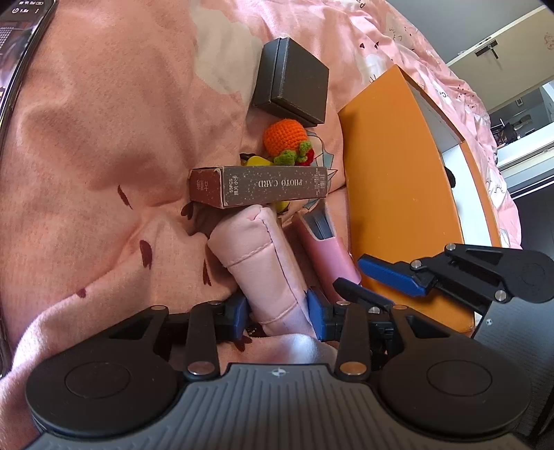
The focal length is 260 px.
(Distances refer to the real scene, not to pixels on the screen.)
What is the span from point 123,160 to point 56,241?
0.056 meters

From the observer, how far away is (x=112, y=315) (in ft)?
0.246

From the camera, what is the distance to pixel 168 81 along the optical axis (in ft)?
0.389

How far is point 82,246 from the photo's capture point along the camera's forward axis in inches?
2.77

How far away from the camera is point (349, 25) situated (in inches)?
13.64

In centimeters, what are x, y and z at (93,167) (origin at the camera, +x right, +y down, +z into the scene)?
(-7.5, -2.6, 8.4)

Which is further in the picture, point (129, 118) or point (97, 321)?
point (129, 118)

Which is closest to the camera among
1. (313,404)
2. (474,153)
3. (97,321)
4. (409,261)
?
(313,404)

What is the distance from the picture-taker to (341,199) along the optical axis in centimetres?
28.5

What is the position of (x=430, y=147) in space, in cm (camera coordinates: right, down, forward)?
(13.4, -7.2, 18.9)

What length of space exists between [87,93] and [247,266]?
4.29 inches

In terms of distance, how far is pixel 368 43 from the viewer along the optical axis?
387mm

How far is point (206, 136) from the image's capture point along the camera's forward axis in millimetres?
168

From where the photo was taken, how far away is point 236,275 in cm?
12.7

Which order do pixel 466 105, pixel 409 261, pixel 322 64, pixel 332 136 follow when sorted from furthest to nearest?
1. pixel 466 105
2. pixel 332 136
3. pixel 322 64
4. pixel 409 261

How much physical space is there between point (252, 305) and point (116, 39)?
5.95 inches

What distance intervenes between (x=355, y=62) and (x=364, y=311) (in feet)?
1.314

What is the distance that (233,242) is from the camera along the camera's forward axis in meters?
0.125

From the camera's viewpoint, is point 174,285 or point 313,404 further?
point 174,285

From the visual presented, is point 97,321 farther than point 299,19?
No

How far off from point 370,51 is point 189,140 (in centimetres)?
43.7

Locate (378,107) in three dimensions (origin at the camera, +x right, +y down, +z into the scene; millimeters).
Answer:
(117, -142, 258)

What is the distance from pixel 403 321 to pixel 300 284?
64 mm
